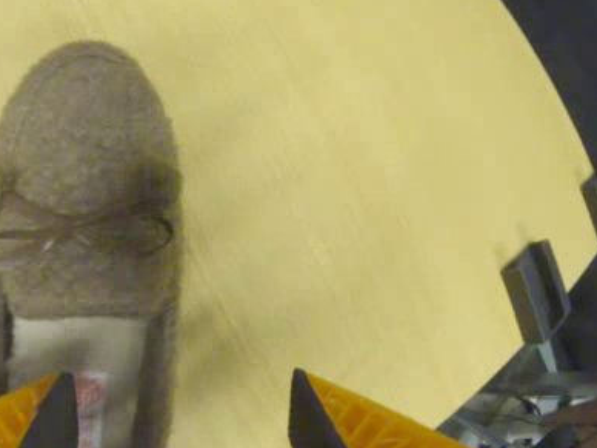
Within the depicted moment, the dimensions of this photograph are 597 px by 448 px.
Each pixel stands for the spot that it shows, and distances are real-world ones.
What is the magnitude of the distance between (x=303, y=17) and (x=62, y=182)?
0.237 meters

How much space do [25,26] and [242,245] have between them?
0.186m

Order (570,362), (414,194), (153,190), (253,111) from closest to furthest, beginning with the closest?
(153,190)
(253,111)
(414,194)
(570,362)

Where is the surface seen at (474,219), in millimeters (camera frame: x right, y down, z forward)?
(128, -3, 349)

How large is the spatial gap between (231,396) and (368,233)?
132 mm

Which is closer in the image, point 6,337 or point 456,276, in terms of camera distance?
point 6,337

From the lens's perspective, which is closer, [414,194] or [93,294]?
[93,294]

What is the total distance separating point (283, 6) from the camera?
12.54 inches

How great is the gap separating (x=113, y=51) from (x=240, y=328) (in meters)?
0.163

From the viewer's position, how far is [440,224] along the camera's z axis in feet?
1.084

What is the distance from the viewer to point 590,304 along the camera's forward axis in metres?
1.175

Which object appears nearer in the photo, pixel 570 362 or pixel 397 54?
pixel 397 54

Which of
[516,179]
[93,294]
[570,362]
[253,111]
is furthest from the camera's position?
[570,362]

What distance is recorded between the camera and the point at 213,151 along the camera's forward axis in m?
0.264

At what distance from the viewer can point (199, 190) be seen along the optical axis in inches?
10.02

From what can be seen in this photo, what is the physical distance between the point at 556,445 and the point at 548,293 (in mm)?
668

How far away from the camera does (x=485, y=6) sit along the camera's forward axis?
44.8 cm

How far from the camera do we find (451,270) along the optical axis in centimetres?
32.7

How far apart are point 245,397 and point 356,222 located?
0.424 ft

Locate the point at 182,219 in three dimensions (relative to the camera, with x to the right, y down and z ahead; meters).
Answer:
(-0.057, -0.002, 0.246)

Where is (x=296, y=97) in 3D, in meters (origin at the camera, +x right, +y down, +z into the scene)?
(0.000, -0.088, 0.299)

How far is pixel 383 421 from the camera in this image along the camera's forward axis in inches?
4.69

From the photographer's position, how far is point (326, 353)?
0.873ft
